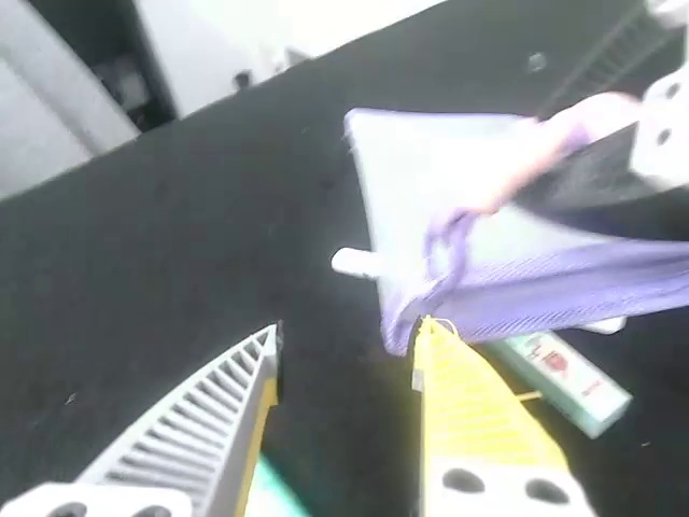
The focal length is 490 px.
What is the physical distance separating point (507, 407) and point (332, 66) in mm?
447

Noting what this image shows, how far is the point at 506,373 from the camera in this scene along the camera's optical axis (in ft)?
0.706

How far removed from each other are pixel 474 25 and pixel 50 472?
19.67 inches

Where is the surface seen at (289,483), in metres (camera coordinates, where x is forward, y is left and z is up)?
(0.202, 0.018, -0.095)

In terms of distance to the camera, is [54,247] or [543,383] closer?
[543,383]

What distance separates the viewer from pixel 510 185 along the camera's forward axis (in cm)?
12.6

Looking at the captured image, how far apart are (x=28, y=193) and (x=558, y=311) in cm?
42.2

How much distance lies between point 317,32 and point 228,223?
1194 mm

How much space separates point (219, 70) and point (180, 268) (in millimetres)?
1309

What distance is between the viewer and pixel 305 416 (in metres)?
0.222

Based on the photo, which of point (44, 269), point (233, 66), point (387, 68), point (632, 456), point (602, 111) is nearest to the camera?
point (602, 111)

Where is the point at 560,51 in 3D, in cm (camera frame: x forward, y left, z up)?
(42.1, -19.5, 17.2)

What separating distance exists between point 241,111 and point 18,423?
30.6 cm

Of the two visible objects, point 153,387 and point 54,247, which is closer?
point 153,387

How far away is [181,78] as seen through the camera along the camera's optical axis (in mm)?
1387

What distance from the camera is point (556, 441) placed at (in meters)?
0.193

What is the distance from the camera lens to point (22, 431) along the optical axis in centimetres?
24.5

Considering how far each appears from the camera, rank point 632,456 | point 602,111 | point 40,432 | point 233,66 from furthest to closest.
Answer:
point 233,66 > point 40,432 > point 632,456 > point 602,111

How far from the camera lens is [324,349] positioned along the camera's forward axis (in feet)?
0.807

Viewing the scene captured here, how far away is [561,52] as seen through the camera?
41.9cm

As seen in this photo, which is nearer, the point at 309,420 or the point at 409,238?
the point at 309,420

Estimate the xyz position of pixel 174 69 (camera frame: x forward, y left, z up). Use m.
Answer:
(1.351, 0.434, 0.501)

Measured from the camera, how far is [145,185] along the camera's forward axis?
0.389 meters
